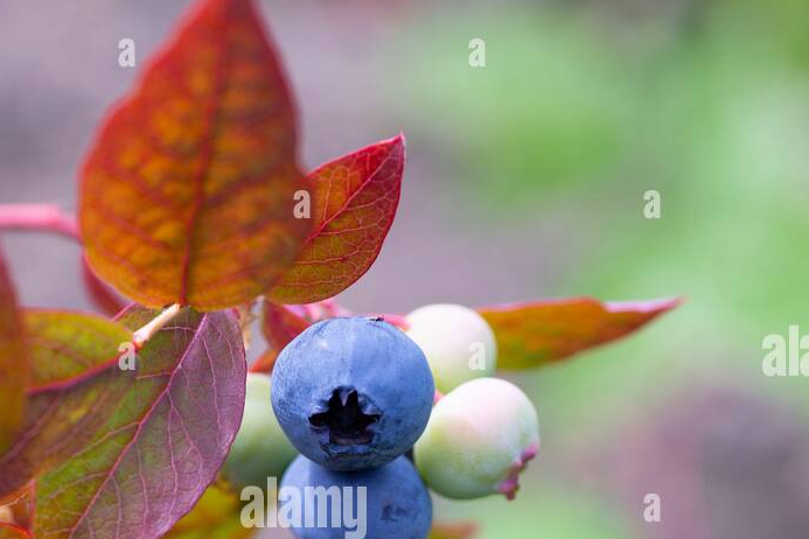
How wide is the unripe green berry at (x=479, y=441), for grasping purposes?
0.4 inches

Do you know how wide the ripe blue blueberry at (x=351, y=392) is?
0.6 inches

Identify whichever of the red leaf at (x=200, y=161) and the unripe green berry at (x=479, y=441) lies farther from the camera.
the unripe green berry

